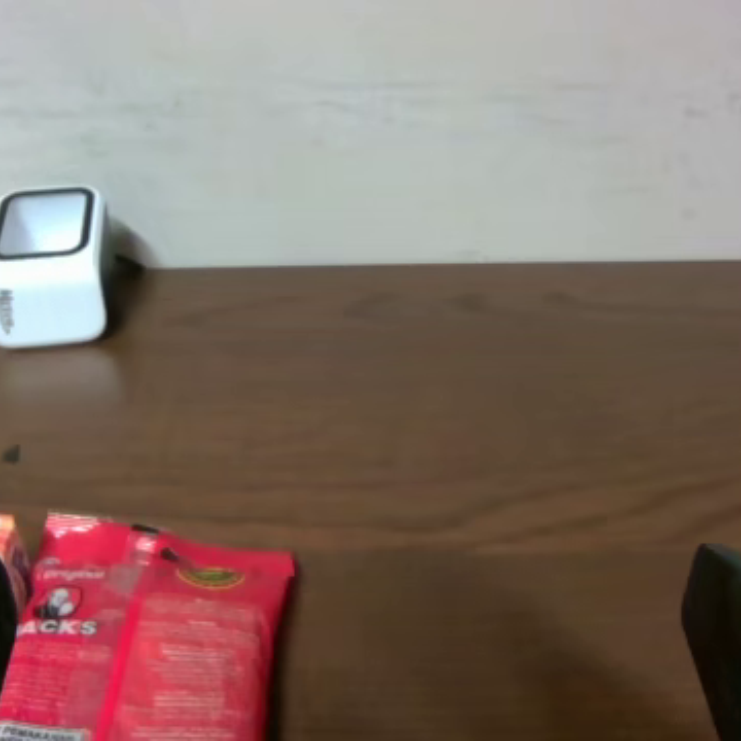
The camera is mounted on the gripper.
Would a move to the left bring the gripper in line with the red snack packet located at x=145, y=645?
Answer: yes
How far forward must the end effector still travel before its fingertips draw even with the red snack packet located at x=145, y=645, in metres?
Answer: 0.102 metres
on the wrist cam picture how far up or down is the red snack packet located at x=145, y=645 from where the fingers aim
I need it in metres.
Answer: down 0.117 metres
